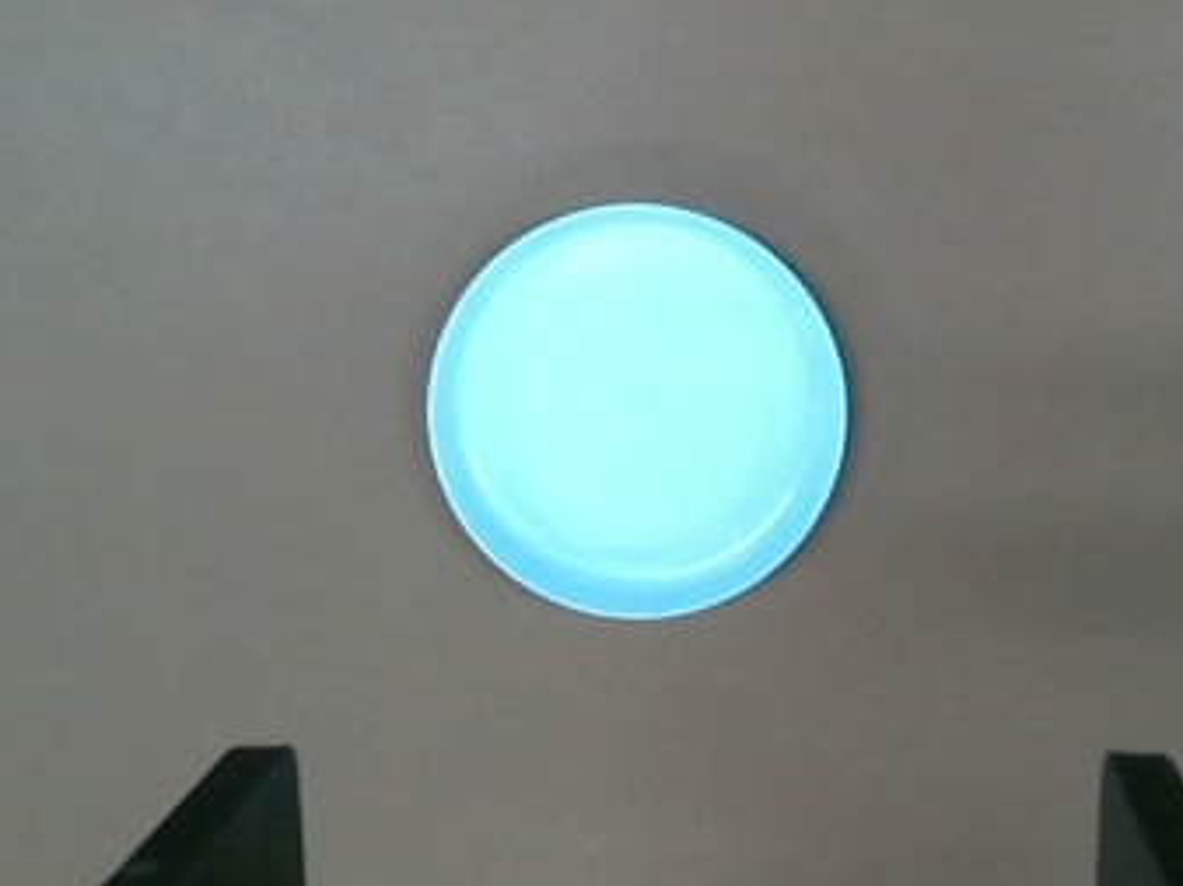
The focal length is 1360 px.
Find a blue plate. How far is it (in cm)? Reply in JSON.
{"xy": [638, 414], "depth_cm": 61.5}
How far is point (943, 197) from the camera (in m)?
0.615
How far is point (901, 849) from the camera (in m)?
0.637
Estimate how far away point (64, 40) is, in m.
0.603
